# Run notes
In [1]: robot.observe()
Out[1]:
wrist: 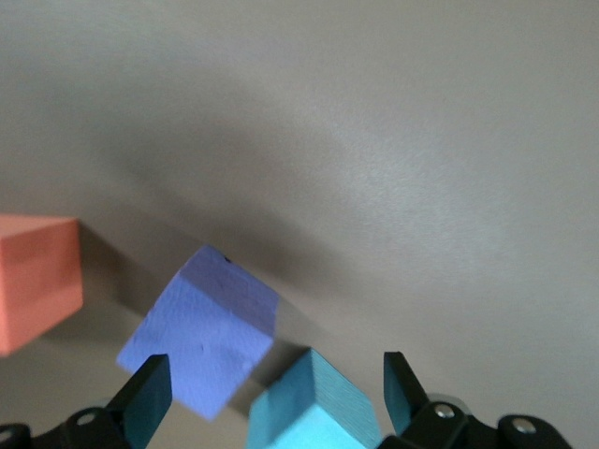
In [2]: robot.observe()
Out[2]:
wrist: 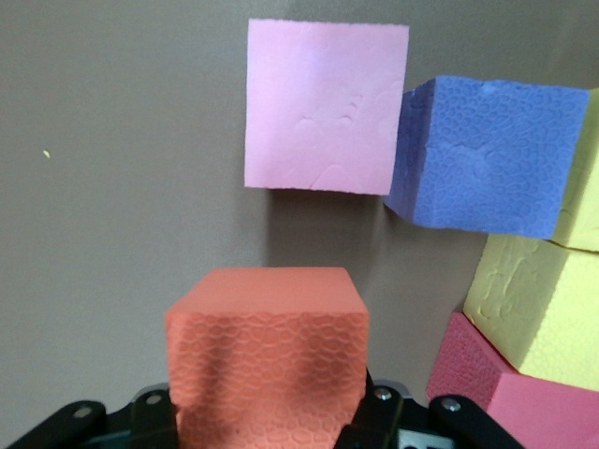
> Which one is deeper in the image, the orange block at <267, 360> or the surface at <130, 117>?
surface at <130, 117>
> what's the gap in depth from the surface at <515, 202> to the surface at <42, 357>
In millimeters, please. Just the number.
96
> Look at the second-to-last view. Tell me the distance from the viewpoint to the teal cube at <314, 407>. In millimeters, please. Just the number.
189
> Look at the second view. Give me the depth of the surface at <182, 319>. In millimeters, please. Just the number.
100
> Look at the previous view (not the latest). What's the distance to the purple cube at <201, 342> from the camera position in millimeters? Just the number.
175
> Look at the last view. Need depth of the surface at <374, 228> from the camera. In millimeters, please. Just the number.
209
